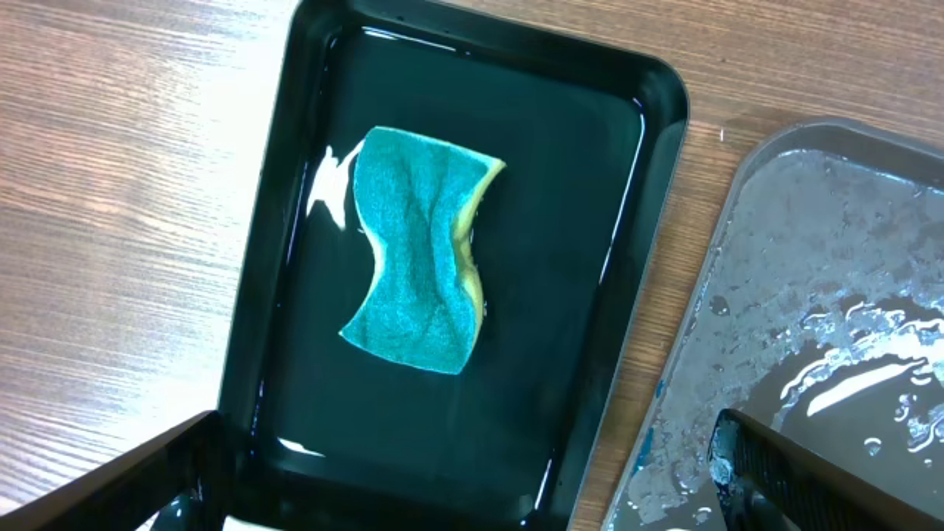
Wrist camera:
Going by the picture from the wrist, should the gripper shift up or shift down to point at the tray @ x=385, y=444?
down
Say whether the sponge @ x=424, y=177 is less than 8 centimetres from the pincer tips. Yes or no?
no
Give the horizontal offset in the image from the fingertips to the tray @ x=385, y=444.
5.0 centimetres left
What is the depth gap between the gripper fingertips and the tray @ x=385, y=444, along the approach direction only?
13.3 centimetres
